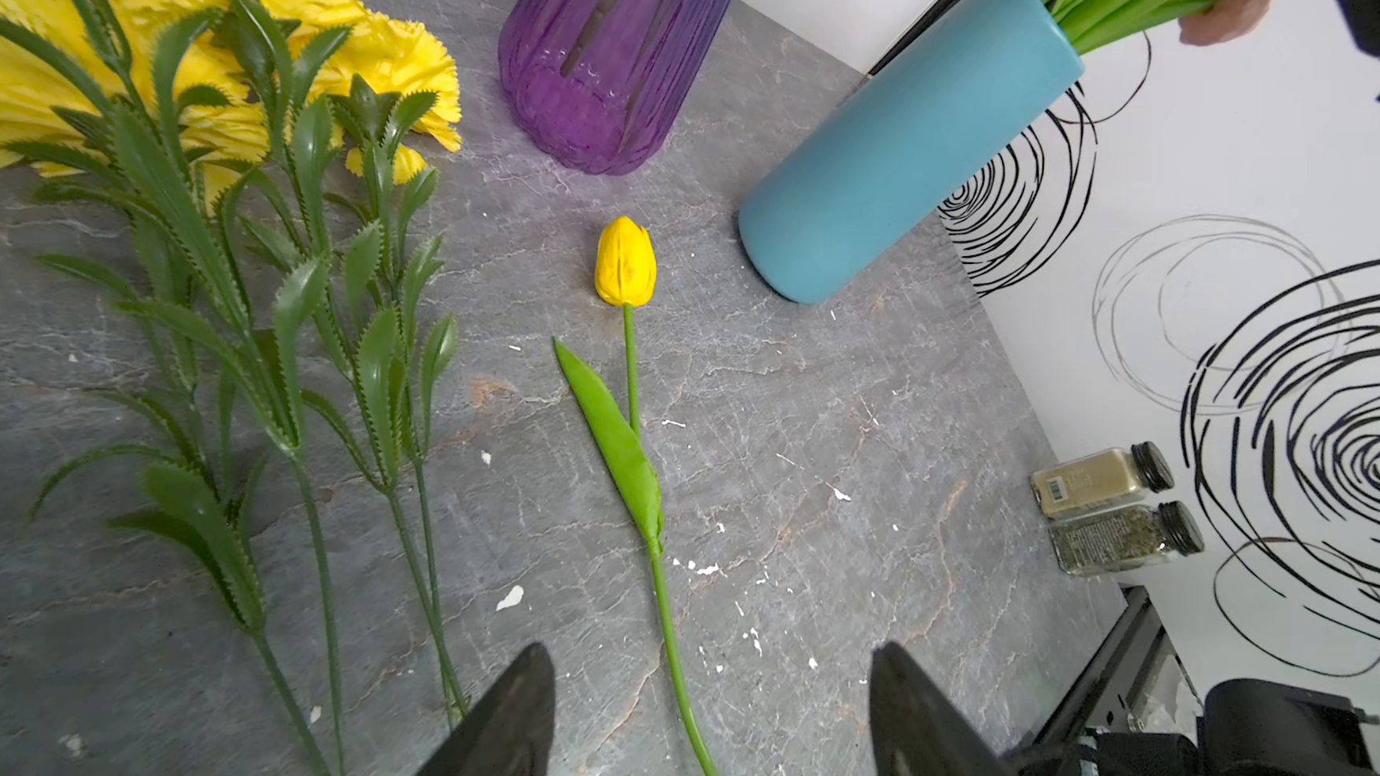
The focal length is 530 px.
If you packed items into a bag while scanning the picture left to right, would the purple vase near (622, 4) go in after the blue vase near (934, 116)?
no
If this photo were printed as a transparency, would the jar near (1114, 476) appear on the left or right when viewed face-up?
right
If this image were a map with north pointing up, which of the purple vase near (622, 4) or the jar would lie further north?
the purple vase
With the origin at the jar and x increasing to the right in the image, is the purple vase near (622, 4)'s x coordinate positive or negative?
negative
If the gripper traveled in a straight line from the camera to each object, which trip would be shorter, the purple vase near (622, 4) or the jar?
the purple vase
Suppose the blue vase near (934, 116) moved straight down the image without any sideways drift. Would it end up in the right half of the frame?
yes
